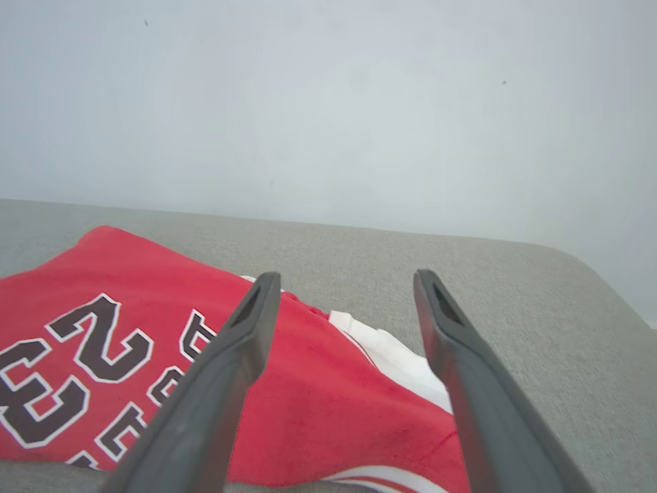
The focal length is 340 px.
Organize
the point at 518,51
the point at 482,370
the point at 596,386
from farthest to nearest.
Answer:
the point at 518,51 → the point at 596,386 → the point at 482,370

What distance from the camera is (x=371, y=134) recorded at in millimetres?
589

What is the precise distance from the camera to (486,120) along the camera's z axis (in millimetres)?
553

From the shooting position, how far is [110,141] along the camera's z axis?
0.656 meters

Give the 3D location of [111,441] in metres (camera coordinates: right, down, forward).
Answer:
(-0.125, 0.112, 0.191)

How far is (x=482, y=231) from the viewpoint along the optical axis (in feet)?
2.097

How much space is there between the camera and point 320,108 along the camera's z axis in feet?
1.908

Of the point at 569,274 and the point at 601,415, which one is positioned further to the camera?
the point at 569,274

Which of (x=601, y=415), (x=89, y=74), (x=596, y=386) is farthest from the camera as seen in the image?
(x=89, y=74)

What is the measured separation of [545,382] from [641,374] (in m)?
0.105

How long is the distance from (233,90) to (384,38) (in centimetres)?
25.9

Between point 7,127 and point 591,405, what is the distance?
98.1cm

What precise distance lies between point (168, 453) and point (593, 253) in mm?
806

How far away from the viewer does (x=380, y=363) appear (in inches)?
9.31

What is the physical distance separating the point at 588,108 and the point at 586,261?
30.1 cm

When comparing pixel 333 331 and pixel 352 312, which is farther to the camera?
pixel 352 312

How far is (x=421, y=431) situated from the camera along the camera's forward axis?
0.166 metres

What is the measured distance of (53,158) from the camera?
0.686m

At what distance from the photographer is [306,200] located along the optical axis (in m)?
0.658

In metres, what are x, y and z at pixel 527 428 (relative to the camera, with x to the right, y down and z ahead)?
(0.036, 0.033, 0.055)

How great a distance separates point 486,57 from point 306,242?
0.407 meters

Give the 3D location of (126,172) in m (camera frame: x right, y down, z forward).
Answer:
(-0.384, -0.139, 0.680)

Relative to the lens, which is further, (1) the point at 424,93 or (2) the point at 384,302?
(1) the point at 424,93
